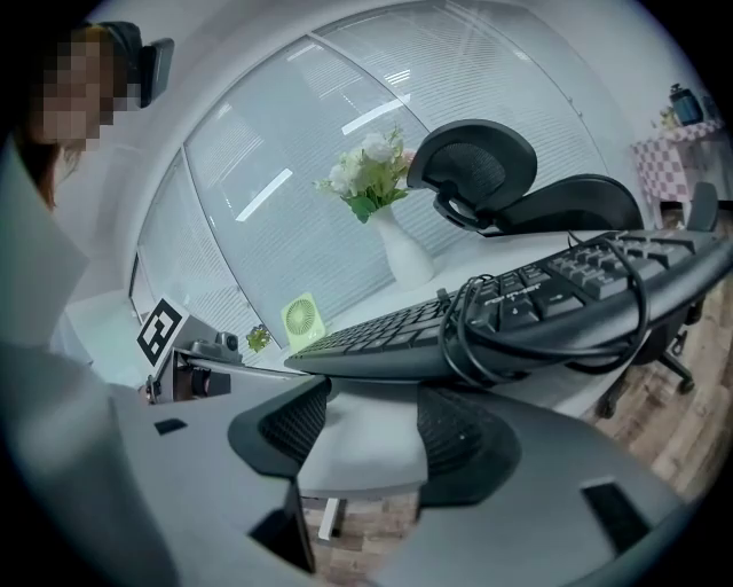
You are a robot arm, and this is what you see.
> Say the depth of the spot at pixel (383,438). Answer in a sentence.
The camera is 97 mm from the spot at pixel (383,438).
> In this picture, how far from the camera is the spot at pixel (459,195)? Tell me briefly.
Looks like 294 mm.
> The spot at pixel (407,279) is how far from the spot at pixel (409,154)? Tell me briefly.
~265 mm
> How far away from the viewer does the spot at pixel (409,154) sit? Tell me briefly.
Roughly 285 mm from the viewpoint.
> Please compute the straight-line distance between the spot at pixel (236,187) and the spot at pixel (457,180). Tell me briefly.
Roughly 914 mm.
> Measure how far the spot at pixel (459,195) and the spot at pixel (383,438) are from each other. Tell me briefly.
Roughly 390 mm.
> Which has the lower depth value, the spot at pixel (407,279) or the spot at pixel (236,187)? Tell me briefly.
The spot at pixel (407,279).
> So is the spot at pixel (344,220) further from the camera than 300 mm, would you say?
yes
